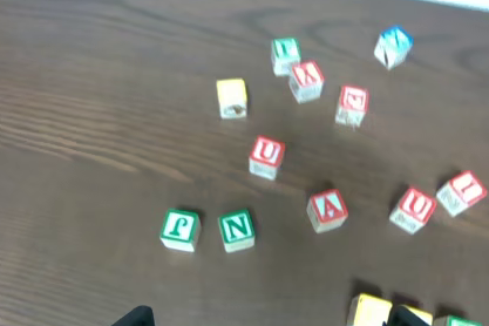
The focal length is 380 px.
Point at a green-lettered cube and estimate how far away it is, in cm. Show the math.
Location: (182, 228)
Edges: (176, 249), (185, 212)
Apparent span = √((185 - 176)² + (249 - 212)²) = 38 px
Physical span ≈ 3.7 cm
Depth = focal length × physical span / apparent span = 380 × 3.7 / 38 = 37.0 cm
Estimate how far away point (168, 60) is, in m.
0.476
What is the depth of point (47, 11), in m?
0.501
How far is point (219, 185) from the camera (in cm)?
40.8
